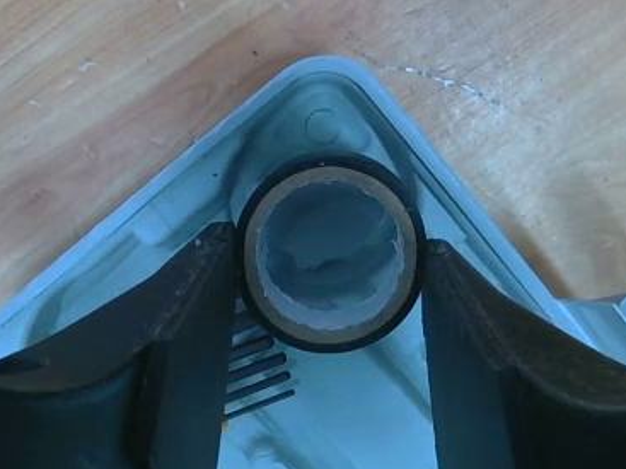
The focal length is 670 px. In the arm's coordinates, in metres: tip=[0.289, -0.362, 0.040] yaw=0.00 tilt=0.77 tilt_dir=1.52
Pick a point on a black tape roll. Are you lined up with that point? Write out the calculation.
Black tape roll: at (330, 229)
Spot straight below the gripper: (329, 237)
Error right in the picture ≈ 0.000 m
Error up in the picture ≈ 0.002 m
Picture right, in the arm's axes = (cos(yaw), sin(yaw)) = (cos(0.00), sin(0.00)) = (1.000, 0.000)
Picture up, in the arm's axes = (-sin(yaw), cos(yaw)) = (0.000, 1.000)
Move = error right × picture right + error up × picture up = 0.000 × (1.000, 0.000) + 0.002 × (0.000, 1.000) = (0.000, 0.002) m
New position = tip + move = (0.289, -0.362) + (0.000, 0.002) = (0.289, -0.360) m
Length of the move = √(0.000² + 0.002²) = 0.002 m
Lined up (within 0.02 m)? 0.002 < 0.02, so yes
